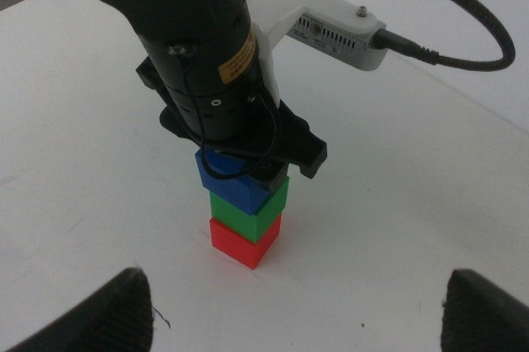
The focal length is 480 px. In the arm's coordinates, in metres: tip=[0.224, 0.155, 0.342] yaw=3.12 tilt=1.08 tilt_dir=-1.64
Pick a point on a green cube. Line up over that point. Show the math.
Green cube: pixel (249, 225)
Spot straight below the gripper: below the picture
Offset right in the picture ≈ -0.010 m
Offset up in the picture ≈ 0.189 m
Picture right, in the arm's axes = (cos(yaw), sin(yaw)) = (cos(3.12), sin(3.12)) = (-1.000, 0.022)
Picture up, in the arm's axes = (-sin(yaw), cos(yaw)) = (-0.022, -1.000)
Move = offset right × picture right + offset up × picture up = -0.010 × (-1.000, 0.022) + 0.189 × (-0.022, -1.000) = (0.006, -0.189) m
New position = tip + move = (0.224, 0.155) + (0.006, -0.189) = (0.230, -0.034) m
Length of the move = √(0.006² + (-0.189)²) = 0.189 m
Already lined up (within 0.02 m)? 0.189 ≥ 0.02, so no
